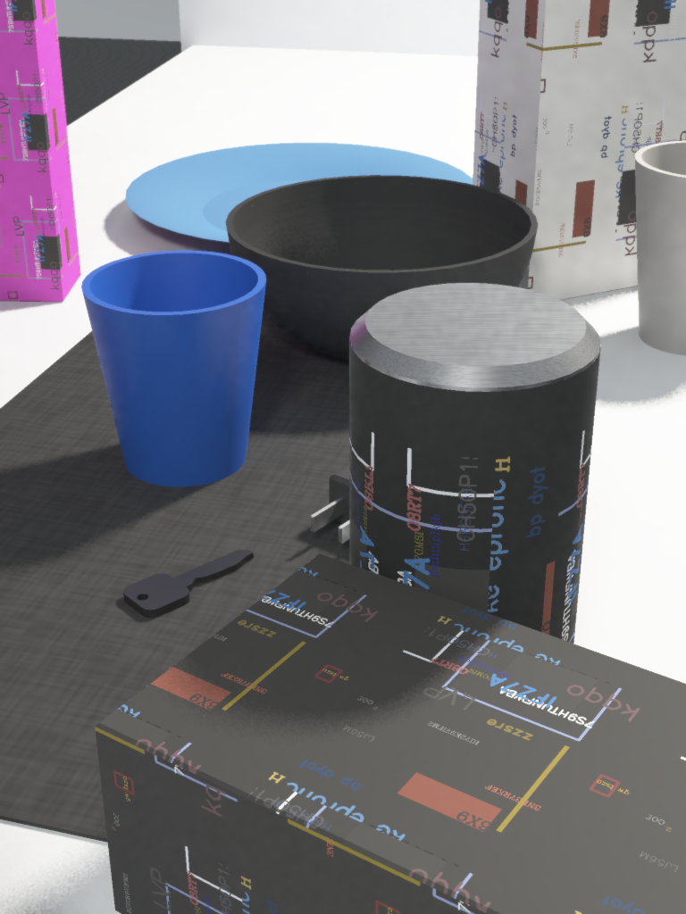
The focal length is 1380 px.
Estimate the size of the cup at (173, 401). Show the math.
Real size ≈ 9.5 cm
Opposite edges: (173, 251), (173, 486)
Size in pixels = 486 - 251 = 235 px
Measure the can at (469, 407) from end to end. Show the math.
Real size ≈ 8.9 cm
Opposite edges: (452, 599), (480, 283)
Size in pixels = √((480 - 452)² + (599 - 283)²) = 317 px
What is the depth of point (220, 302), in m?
0.55
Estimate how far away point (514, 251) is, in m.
0.60
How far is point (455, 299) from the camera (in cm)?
37.7
